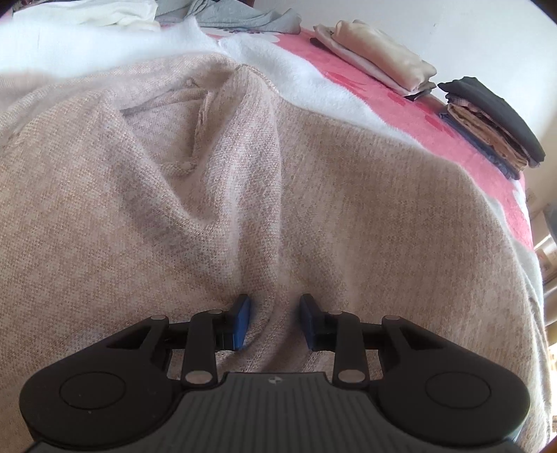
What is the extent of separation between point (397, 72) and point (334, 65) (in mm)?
136

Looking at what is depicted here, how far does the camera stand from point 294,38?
0.540m

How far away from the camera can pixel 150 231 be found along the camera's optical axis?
0.126 m

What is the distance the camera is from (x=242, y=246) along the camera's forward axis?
13.6cm

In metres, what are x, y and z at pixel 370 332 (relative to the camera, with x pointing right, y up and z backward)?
(0.034, -0.038, -0.086)

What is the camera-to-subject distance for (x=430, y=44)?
0.965m

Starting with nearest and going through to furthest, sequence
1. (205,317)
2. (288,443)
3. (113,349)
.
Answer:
1. (288,443)
2. (113,349)
3. (205,317)

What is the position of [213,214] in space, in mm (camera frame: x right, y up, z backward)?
(-34, 6, -133)

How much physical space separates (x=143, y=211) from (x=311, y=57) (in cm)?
49.1

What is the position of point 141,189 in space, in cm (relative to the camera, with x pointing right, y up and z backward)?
(-7.4, 2.1, -12.7)

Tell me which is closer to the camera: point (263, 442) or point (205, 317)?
point (263, 442)

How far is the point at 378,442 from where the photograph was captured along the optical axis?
0.110ft

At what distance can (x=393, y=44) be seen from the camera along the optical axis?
1.549 ft

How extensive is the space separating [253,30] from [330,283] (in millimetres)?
652

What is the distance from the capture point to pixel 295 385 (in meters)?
0.054

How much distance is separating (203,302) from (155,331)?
1.76 inches

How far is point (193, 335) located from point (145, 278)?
0.057 meters

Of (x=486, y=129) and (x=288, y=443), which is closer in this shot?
(x=288, y=443)

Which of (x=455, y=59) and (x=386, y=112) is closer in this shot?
(x=386, y=112)

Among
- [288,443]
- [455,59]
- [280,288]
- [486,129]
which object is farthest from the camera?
[455,59]

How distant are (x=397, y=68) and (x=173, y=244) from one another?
55.6 cm

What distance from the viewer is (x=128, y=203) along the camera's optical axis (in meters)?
0.126

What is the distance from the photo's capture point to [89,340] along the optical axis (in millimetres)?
102
